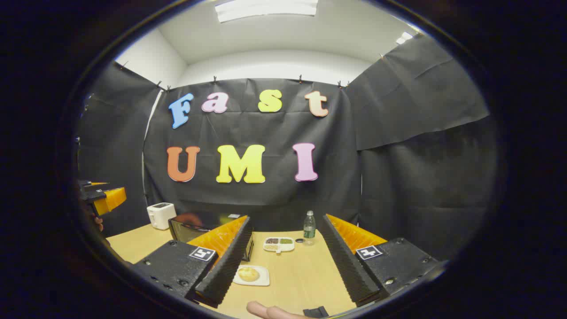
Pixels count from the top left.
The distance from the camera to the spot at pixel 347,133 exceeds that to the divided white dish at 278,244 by 47.8cm.
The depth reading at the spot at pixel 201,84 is 96.7cm.
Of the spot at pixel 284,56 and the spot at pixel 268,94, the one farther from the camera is the spot at pixel 284,56.
